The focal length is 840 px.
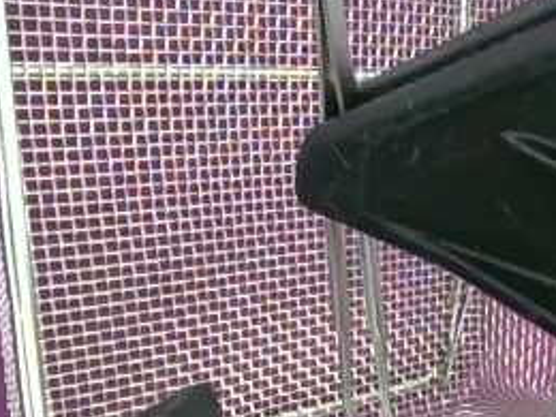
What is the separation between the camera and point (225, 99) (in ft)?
1.175

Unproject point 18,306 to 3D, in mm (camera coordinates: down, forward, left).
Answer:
(30, 262, 75)

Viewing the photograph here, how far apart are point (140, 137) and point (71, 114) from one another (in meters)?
0.027

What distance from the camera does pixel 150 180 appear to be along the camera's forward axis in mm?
347

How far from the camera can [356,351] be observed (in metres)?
0.402

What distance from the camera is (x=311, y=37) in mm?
373

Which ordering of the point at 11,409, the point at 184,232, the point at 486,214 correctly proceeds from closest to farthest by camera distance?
the point at 486,214
the point at 11,409
the point at 184,232

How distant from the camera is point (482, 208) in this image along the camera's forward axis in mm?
116

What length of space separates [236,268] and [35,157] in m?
0.092

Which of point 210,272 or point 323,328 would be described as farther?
point 323,328

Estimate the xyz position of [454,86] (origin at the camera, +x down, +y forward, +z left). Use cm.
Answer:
(-1.6, 11.1, -2.3)

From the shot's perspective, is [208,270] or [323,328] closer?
[208,270]

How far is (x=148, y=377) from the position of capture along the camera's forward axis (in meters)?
0.358

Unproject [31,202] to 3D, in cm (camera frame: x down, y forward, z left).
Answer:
(-0.1, 32.8, 8.8)

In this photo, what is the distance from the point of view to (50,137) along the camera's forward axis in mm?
326

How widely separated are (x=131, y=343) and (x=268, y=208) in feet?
0.264

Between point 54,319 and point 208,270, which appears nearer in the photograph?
point 54,319

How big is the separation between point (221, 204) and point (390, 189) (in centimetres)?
24.3

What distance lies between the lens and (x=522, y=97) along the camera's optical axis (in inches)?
4.14

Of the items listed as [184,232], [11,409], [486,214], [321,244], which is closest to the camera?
[486,214]

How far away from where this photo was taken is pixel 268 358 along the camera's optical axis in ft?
1.250

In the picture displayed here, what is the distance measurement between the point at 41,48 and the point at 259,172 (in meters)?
0.097

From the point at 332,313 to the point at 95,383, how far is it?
109mm
